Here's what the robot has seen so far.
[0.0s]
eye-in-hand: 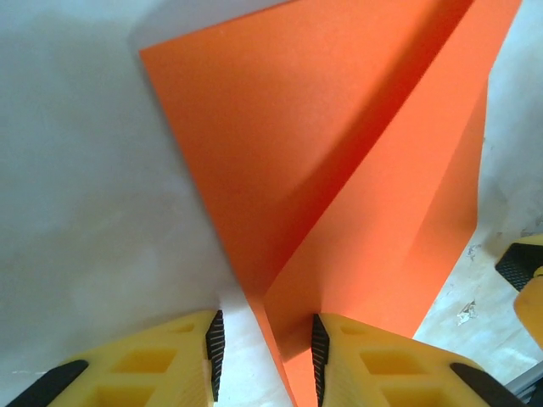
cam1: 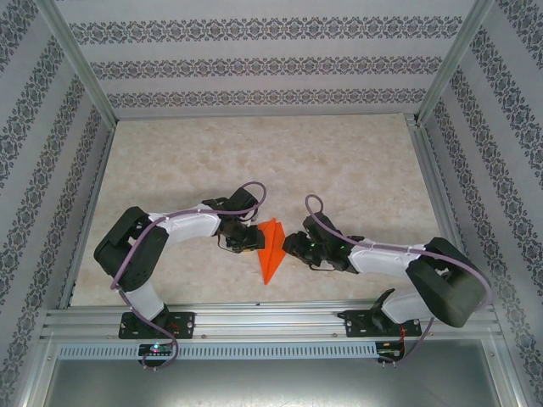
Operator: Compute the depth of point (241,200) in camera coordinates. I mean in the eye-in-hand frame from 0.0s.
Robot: about 8.0 cm
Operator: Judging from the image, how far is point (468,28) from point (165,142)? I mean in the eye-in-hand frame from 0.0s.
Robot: about 8.5 cm
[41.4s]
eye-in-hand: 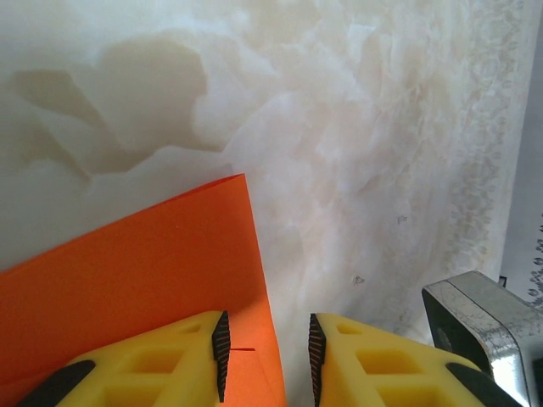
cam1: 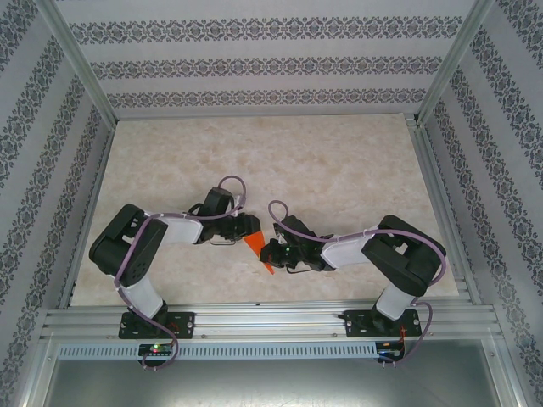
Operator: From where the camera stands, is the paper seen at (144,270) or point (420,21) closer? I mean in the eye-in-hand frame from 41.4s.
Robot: the paper seen at (144,270)
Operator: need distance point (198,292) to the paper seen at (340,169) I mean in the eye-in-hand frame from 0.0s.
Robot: about 5.0 cm
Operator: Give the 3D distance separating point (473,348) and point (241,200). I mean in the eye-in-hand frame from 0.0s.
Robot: about 17.9 cm
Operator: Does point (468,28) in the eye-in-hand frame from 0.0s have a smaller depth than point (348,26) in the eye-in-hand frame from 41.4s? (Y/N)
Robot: Y
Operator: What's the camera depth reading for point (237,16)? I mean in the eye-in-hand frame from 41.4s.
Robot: about 8.7 cm
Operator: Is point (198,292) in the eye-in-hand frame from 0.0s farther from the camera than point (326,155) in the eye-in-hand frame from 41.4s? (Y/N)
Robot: N
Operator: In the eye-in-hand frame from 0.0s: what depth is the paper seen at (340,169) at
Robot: about 8.9 cm
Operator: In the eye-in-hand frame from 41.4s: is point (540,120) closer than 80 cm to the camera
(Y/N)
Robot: Y
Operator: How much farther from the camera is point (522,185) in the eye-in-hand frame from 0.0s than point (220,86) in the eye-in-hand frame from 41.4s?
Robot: 5.0 cm
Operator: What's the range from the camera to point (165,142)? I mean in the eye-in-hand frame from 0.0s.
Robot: about 7.0 cm
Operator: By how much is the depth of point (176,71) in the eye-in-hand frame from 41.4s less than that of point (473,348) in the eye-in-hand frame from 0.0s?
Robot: 10.7 cm
